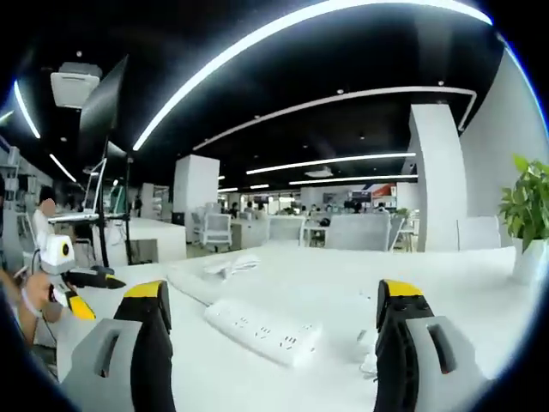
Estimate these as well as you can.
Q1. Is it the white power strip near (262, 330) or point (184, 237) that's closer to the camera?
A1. white power strip near (262, 330)

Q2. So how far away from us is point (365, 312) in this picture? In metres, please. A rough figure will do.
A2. 0.29

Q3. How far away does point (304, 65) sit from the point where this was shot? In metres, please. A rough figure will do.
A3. 1.79

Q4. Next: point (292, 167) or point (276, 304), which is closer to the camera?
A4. point (276, 304)

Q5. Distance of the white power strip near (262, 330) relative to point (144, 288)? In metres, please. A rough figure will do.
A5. 0.21

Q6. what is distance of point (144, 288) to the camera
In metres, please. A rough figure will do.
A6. 0.08

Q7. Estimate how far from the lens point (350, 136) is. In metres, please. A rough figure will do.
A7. 3.35

